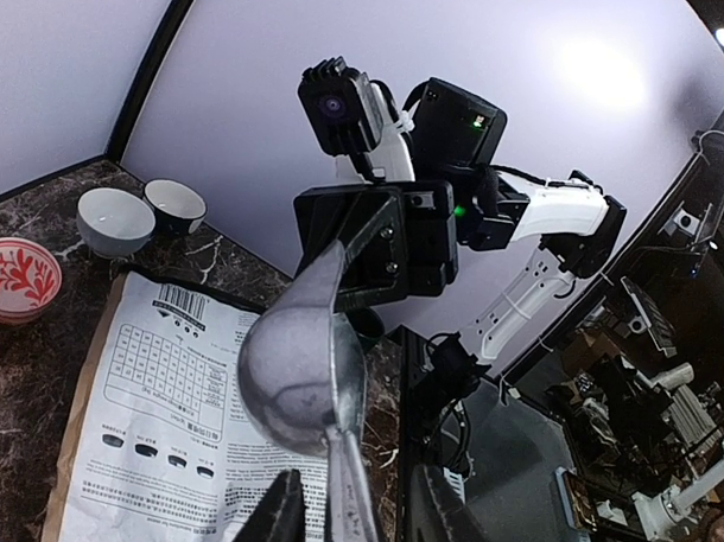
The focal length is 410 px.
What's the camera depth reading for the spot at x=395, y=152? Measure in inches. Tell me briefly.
Estimated at 9.6 in.
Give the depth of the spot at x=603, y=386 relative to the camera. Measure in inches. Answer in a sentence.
The spot at x=603, y=386 sits about 126.3 in away.
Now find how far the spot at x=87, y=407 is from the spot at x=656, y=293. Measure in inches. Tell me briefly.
39.8 in or so.
